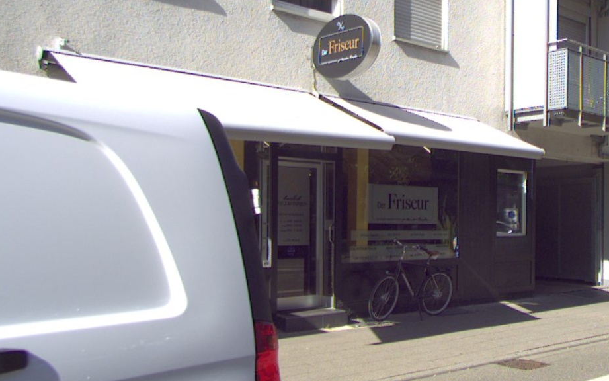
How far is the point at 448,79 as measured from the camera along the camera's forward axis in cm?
1101

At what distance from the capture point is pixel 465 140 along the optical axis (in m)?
8.95

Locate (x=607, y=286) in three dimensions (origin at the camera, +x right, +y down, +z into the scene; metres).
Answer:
(6.69, 2.01, 13.78)

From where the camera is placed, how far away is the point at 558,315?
1022 centimetres

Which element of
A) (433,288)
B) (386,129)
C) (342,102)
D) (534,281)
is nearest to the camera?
(386,129)

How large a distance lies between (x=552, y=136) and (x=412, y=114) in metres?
4.55

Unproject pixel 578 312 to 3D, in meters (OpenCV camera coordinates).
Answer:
(4.59, 1.96, 10.49)

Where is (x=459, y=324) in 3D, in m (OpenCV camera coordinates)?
(2.30, 1.88, 9.34)

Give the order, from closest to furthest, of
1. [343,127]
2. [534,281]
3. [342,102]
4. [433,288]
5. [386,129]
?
[343,127]
[386,129]
[342,102]
[433,288]
[534,281]

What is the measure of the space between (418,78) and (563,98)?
8.37ft

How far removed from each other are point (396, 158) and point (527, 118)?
252cm

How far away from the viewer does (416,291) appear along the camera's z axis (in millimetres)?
9911

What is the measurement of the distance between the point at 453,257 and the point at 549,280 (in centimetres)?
535

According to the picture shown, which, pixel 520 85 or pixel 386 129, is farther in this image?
pixel 520 85

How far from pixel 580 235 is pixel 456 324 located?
718 cm

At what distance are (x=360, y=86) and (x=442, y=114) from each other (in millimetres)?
1487

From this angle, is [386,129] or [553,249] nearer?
[386,129]

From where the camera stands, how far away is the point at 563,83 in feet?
35.7

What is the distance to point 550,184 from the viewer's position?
618 inches

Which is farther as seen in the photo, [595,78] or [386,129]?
[595,78]

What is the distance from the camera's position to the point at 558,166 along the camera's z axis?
15.8 metres

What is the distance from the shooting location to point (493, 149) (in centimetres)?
939

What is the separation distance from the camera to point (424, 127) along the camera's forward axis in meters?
8.72
